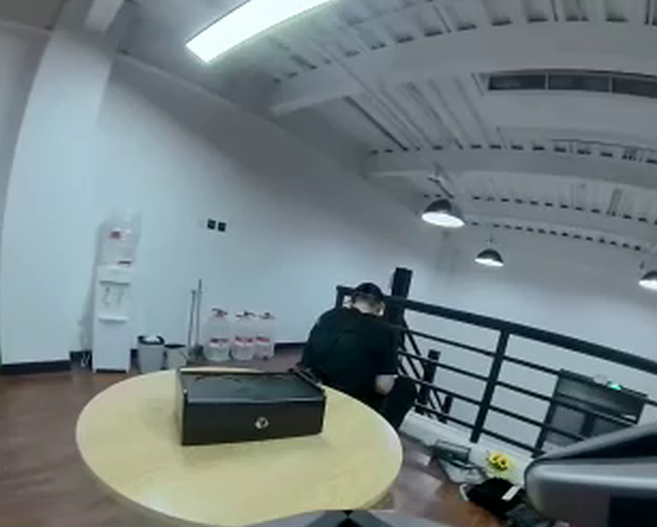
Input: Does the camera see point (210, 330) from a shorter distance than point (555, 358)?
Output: yes
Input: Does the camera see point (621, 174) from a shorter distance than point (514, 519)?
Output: no
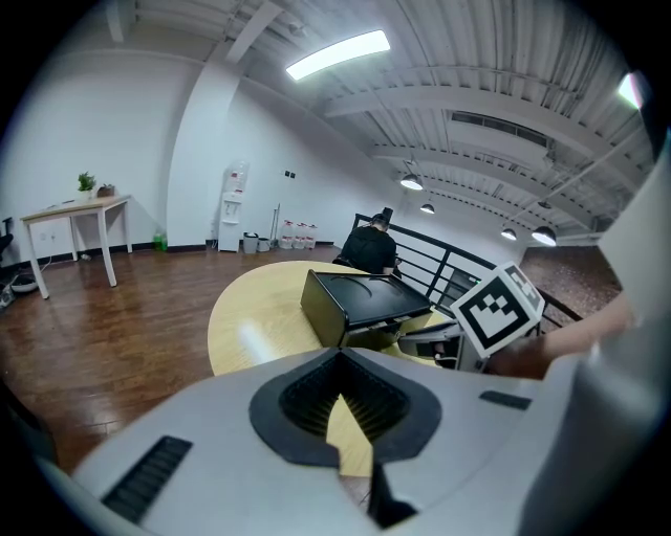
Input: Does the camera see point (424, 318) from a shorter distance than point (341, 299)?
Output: no
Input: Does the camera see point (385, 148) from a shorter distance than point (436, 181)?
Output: yes
